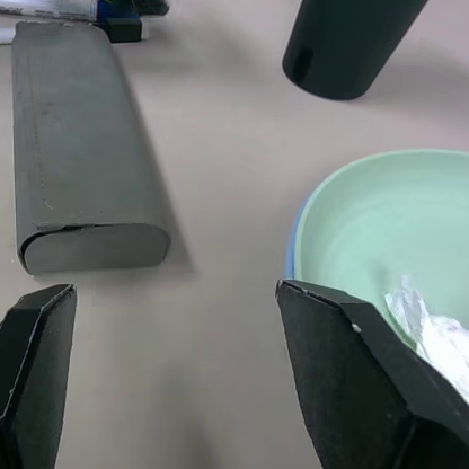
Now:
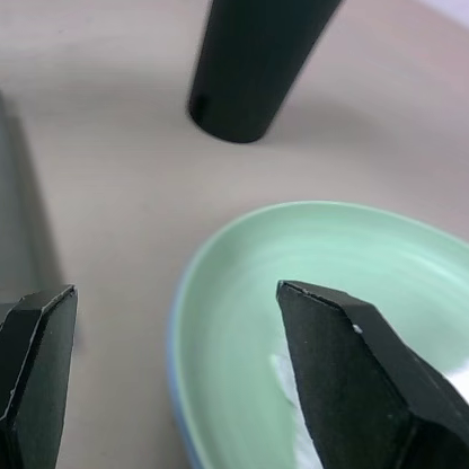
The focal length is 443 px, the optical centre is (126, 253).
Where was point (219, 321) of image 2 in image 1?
[325, 260]
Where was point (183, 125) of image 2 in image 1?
[282, 83]
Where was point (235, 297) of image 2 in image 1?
[341, 239]
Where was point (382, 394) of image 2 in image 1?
on the gripper
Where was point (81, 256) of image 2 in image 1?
[189, 196]
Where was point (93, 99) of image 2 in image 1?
[194, 54]
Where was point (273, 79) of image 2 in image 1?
[384, 33]
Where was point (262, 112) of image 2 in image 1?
[367, 68]
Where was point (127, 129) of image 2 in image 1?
[228, 83]
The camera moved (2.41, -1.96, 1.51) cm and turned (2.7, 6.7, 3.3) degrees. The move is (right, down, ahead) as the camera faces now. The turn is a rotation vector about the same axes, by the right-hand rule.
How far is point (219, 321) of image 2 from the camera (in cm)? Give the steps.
Same point in image 1: (325, 260)
Lens distortion: small
Without the rotation = (325, 260) rotated by (-2.7, -6.7, -3.3) degrees = (266, 271)
Disparity in y = 271 - 321 = -50 px
Pixels from centre = 271 - 253 = 18 px
Depth = (focal length × move down - pixels from centre × move ahead) / disparity = (443 × (-1.96) - 18 × 1.51) / (-50) = (-868.28 - 27.18) / (-50) = -895.46 / (-50) = 17.9 cm
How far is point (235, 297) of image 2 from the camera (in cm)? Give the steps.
Same point in image 1: (341, 239)
Lens distortion: small
Without the rotation = (341, 239) rotated by (-2.7, -6.7, -3.3) degrees = (280, 250)
Disparity in y = 250 - 297 = -47 px
Pixels from centre = 250 - 253 = -3 px
Depth = (focal length × move down - pixels from centre × move ahead) / disparity = (443 × (-1.96) - (-3) × 1.51) / (-47) = (-868.28 - (-4.53)) / (-47) = -863.75 / (-47) = 18.4 cm
